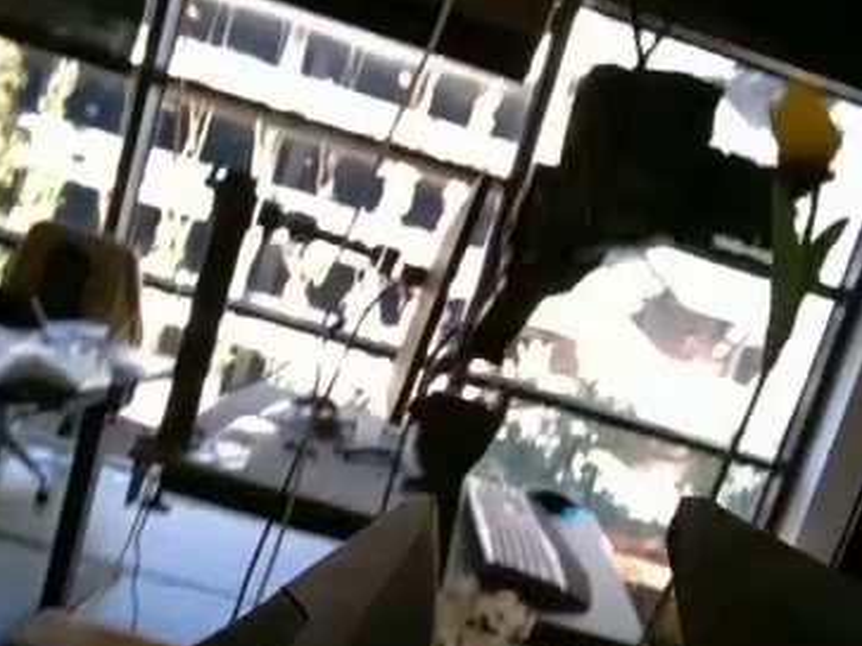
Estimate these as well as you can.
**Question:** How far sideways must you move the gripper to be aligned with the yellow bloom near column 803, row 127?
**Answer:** right: 0.157 m

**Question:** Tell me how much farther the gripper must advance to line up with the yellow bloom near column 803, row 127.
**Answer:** approximately 0.340 m

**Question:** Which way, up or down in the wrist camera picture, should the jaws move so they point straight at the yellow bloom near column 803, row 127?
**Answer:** up

